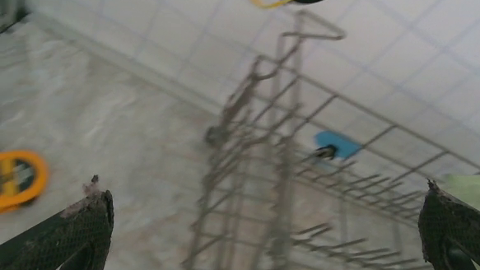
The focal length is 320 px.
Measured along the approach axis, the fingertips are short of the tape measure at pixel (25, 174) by 185 mm.
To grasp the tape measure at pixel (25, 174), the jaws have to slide left.
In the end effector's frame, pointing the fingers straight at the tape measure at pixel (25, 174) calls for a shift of 247 mm to the left and 148 mm down.
